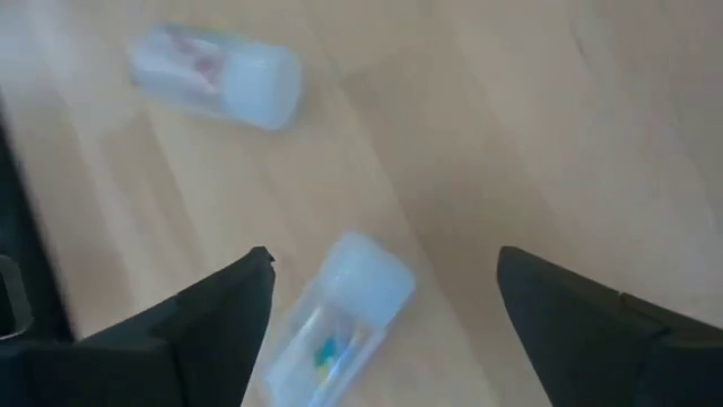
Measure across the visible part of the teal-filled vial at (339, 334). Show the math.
Physical span ≈ 3.1 cm
Edge pixels: (296, 307), (371, 355)
Span in the image = √((371 - 296)² + (355 - 307)²) = 89 px
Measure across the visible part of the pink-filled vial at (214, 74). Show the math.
Physical span ≈ 3.2 cm
Edge pixels: (205, 114), (225, 33)
Span in the image = √((225 - 205)² + (114 - 33)²) = 83 px
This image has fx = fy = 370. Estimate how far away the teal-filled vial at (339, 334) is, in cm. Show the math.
Depth = focal length × physical span / span in the image = 370 × 3.1 / 89 = 12.9 cm
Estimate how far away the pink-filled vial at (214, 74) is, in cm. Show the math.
Depth = focal length × physical span / span in the image = 370 × 3.2 / 83 = 14.3 cm
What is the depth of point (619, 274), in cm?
12.1
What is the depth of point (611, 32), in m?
0.12
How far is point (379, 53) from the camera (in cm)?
14.5
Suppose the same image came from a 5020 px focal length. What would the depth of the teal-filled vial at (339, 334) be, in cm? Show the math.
Depth = focal length × physical span / span in the image = 5020 × 3.1 / 89 = 174.9 cm
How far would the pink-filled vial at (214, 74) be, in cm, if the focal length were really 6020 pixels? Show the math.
Depth = focal length × physical span / span in the image = 6020 × 3.2 / 83 = 232.1 cm
